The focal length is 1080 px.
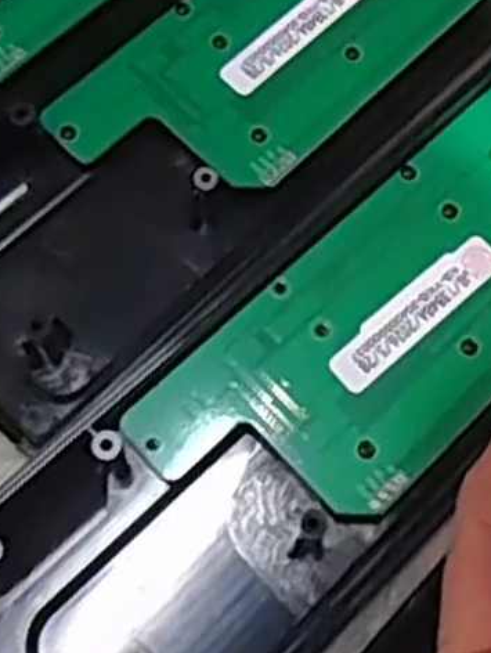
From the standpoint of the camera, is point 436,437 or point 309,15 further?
point 309,15

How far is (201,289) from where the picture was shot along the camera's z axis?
25.5 centimetres

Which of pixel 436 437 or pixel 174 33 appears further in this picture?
pixel 174 33

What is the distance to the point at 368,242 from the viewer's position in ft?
0.841

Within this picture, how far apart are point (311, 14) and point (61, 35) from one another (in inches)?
2.57

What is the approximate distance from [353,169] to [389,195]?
0.011m

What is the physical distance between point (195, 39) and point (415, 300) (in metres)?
0.089

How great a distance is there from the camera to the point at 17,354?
9.94 inches

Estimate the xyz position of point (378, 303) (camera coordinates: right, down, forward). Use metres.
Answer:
(0.031, -0.005, 0.252)

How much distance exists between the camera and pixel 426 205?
0.849ft

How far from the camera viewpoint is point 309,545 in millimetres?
243

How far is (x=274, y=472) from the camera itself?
247mm

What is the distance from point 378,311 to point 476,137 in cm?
5.3

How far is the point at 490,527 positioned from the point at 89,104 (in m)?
0.149

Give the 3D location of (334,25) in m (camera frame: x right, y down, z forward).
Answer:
(0.023, -0.079, 0.274)

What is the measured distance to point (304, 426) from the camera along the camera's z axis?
242 mm

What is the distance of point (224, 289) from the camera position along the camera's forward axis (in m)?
0.254

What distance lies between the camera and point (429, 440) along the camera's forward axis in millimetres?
242

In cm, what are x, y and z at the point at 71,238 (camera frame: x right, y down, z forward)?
(-4.2, -2.2, 26.4)

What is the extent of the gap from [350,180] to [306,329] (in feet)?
0.131
